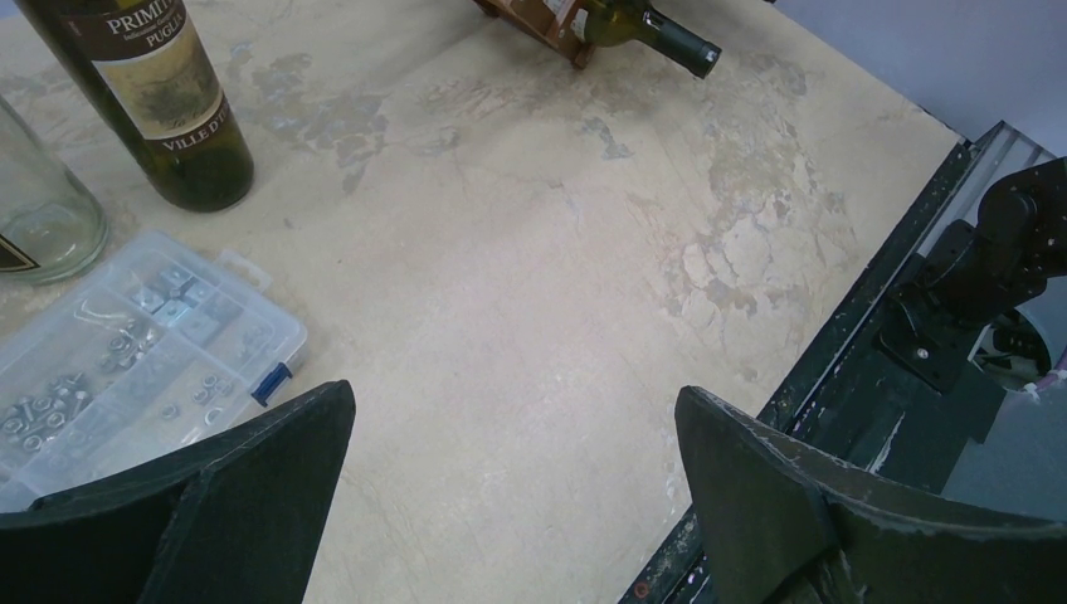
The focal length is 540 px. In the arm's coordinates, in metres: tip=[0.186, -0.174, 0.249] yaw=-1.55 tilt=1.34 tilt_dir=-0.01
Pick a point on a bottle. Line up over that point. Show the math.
Bottle: at (123, 43)
Where the gripper would land: (475, 514)
Error right in the picture ≈ -0.210 m
Error up in the picture ≈ 0.213 m
Picture right, in the arm's axes = (cos(yaw), sin(yaw)) = (cos(-1.55), sin(-1.55)) = (0.021, -1.000)
Picture up, in the arm's axes = (-sin(yaw), cos(yaw)) = (1.000, 0.021)
Move = error right · picture right + error up · picture up = -0.210 · (0.021, -1.000) + 0.213 · (1.000, 0.021) = (0.209, 0.214) m
New position = tip + move = (0.186, -0.174) + (0.209, 0.214) = (0.395, 0.040) m
Distance to move = √(0.209² + 0.214²) = 0.299 m
Lined up already (within 0.02 m)? 0.299 ≥ 0.02, so no
